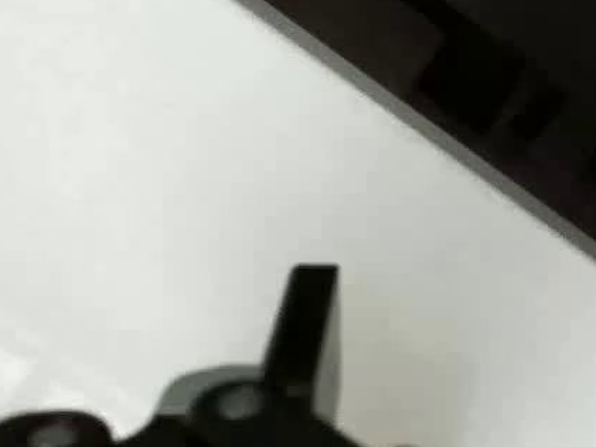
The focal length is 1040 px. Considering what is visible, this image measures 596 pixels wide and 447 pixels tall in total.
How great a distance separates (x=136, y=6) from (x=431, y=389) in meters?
0.142

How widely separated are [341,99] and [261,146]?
0.088ft

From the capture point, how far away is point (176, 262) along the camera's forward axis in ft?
1.018

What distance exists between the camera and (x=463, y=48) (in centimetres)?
41.6

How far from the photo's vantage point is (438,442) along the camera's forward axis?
321 millimetres

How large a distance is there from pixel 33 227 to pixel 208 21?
0.079 meters

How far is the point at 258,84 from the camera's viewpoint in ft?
0.963

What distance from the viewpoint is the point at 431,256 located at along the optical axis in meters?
0.305

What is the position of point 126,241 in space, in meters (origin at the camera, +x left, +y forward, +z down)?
(0.049, 0.310, 0.005)

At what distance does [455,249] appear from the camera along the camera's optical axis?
0.304m

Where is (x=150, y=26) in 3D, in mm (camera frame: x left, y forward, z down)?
(40, 292, -55)

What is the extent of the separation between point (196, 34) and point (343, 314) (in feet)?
0.302

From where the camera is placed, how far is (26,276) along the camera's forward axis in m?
0.315

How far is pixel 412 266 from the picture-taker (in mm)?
306

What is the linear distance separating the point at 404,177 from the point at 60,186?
0.323 ft

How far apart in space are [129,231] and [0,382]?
6.3cm

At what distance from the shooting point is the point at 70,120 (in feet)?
0.987

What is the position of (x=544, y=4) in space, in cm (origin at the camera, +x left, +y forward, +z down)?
(-26.0, 107.0, -23.1)
